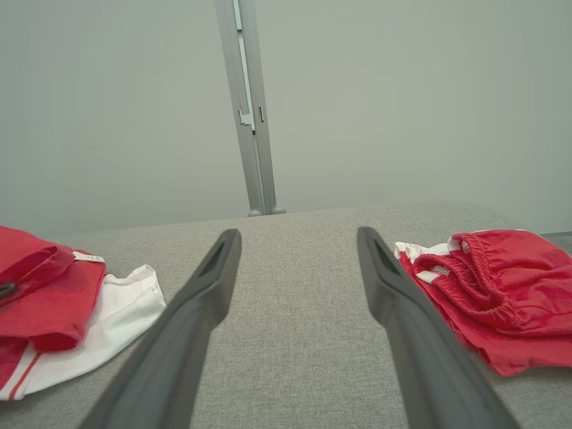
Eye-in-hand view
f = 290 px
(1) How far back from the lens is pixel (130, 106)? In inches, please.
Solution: 26.8
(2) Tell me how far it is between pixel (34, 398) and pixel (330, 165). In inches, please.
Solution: 27.0
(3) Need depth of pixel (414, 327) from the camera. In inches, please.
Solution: 2.7
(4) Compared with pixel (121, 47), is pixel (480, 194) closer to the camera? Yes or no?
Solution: No
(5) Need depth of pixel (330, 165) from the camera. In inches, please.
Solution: 30.2
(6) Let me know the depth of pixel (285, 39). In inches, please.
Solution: 25.2
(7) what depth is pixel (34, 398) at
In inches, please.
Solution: 8.8
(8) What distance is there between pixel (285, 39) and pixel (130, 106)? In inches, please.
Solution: 15.3
